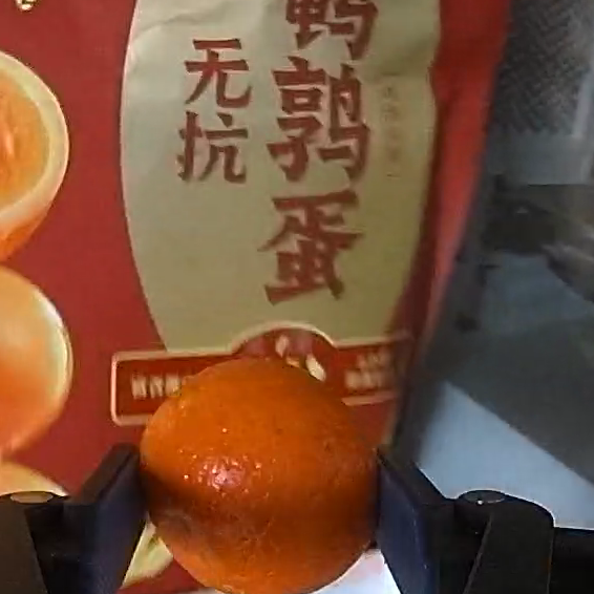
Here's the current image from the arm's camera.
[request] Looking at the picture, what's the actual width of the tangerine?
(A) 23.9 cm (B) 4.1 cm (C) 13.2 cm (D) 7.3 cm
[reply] (B)
